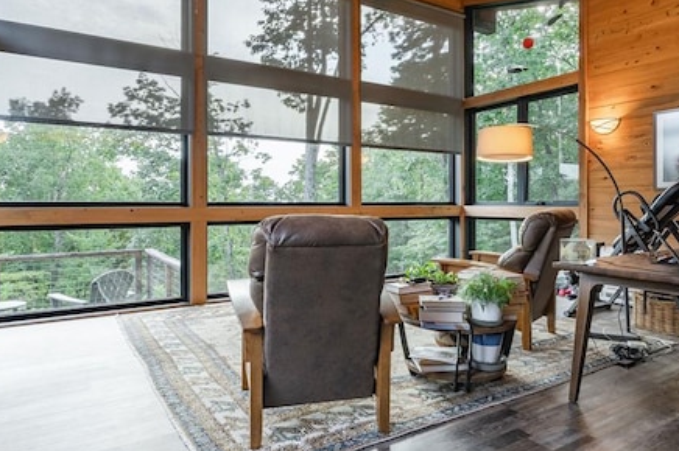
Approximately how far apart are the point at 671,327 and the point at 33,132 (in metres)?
5.47

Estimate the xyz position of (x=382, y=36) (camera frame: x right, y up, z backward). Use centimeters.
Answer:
(54, 236, -601)

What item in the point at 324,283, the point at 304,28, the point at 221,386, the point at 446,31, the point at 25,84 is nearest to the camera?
the point at 324,283

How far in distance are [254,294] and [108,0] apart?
3472mm

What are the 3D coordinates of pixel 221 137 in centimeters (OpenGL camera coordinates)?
(-119, 90, -501)

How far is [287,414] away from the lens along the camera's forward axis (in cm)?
245

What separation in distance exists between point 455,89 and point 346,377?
207 inches

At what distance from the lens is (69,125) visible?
13.9ft

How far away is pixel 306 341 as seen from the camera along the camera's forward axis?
207 cm

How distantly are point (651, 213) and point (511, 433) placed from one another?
1.29 m

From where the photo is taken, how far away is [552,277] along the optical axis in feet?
11.8

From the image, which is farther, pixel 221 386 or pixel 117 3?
pixel 117 3

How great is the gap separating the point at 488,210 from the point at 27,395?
5.28 m

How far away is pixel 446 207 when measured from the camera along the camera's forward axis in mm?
6597

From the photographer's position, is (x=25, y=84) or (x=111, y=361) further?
(x=25, y=84)

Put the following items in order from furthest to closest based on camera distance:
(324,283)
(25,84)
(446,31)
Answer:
1. (446,31)
2. (25,84)
3. (324,283)

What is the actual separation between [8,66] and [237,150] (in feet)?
6.68

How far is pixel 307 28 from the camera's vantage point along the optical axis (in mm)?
5414

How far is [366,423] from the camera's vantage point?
2.33 meters

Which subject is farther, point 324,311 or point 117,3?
point 117,3

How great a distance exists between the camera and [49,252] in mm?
4344

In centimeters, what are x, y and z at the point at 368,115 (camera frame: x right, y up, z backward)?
(35, 133, -587)

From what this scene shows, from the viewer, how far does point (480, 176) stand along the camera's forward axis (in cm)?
666
